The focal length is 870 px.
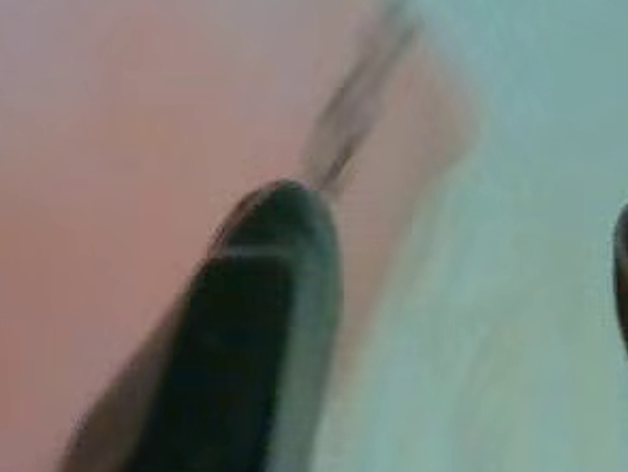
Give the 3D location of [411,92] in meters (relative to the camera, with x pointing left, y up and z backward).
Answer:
(-0.046, 0.068, -0.410)

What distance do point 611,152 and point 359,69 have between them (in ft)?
0.523

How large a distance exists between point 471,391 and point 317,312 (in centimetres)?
25.5

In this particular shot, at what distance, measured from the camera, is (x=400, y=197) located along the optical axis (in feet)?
1.207

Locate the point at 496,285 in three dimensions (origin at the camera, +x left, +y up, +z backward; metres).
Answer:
(-0.076, -0.021, -0.364)

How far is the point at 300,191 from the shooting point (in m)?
0.101

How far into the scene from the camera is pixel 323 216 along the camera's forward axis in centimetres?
9.8

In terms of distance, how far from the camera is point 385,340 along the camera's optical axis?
0.324 meters

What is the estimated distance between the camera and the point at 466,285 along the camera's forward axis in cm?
35.7

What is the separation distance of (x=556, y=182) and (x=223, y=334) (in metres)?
0.377

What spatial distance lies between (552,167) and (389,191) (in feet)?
0.359

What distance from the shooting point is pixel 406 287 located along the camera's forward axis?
34.2 centimetres

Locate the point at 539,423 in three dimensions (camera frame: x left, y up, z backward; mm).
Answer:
(-85, -71, -329)

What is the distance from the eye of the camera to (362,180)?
14.23 inches

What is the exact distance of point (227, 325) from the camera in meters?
0.072

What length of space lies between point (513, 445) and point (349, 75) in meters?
0.176

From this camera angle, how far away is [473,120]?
42.2cm
